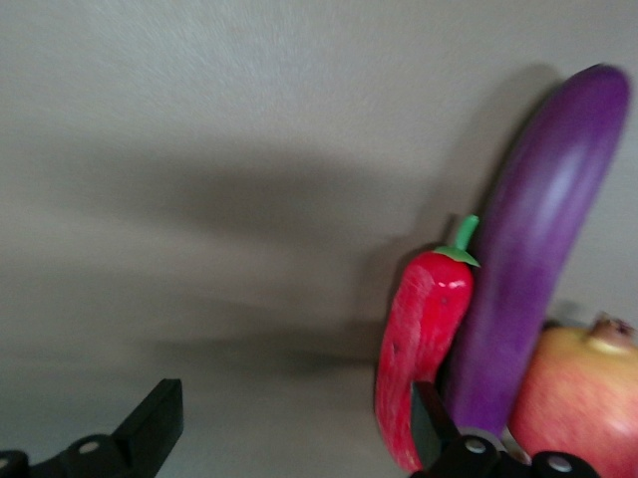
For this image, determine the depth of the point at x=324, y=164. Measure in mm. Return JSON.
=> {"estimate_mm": 175}
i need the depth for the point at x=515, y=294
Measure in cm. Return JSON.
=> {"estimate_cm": 17.0}
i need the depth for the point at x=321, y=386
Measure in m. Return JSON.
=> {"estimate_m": 0.214}
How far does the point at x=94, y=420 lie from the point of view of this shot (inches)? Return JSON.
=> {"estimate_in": 7.6}
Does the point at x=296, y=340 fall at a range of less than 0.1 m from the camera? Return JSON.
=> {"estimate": false}
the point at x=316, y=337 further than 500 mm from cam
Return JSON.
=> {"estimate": false}
